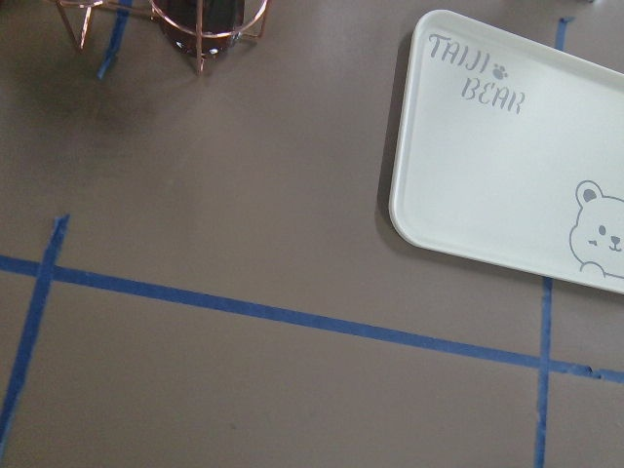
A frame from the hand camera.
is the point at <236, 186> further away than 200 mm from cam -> Yep.
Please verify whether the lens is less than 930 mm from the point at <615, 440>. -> Yep.
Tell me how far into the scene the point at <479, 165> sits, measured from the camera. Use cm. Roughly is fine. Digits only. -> 41
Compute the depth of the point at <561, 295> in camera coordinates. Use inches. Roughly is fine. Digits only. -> 16
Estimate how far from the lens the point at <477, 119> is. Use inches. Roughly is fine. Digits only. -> 16
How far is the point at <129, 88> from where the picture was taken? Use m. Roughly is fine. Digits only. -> 0.34
